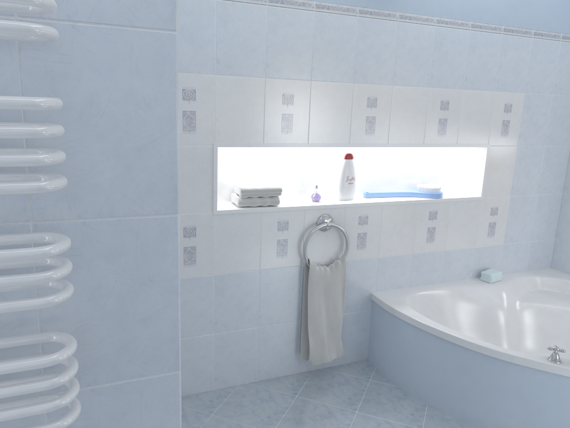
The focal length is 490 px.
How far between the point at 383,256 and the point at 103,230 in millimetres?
2278

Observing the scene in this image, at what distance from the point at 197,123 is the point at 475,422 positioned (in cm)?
201

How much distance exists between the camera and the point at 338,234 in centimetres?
281

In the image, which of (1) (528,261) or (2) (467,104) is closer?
(2) (467,104)

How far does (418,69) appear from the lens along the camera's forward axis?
2785 mm

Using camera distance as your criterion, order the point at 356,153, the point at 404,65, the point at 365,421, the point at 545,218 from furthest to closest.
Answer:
the point at 545,218, the point at 356,153, the point at 404,65, the point at 365,421

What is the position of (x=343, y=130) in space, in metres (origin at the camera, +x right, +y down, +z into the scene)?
(0.32, -0.45, 2.68)

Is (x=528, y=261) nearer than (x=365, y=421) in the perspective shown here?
No

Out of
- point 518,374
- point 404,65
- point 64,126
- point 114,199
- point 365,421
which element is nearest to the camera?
point 64,126

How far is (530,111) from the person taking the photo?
320 centimetres

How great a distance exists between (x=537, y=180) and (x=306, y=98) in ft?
6.03

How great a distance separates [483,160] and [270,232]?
1.50 meters

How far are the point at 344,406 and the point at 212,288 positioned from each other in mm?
935

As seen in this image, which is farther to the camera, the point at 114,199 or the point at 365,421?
the point at 365,421

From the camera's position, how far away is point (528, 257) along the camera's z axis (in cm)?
349

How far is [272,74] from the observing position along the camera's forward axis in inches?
96.5

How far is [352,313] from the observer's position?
2975mm

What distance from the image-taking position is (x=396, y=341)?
2800mm

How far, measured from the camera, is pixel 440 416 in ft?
8.38

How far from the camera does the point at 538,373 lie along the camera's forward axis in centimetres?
227

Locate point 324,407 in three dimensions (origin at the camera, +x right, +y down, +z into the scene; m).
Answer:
(0.21, 1.02, 2.59)

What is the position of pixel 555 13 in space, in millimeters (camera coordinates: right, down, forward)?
(1698, -1257, 3101)

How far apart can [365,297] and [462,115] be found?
1.25 m
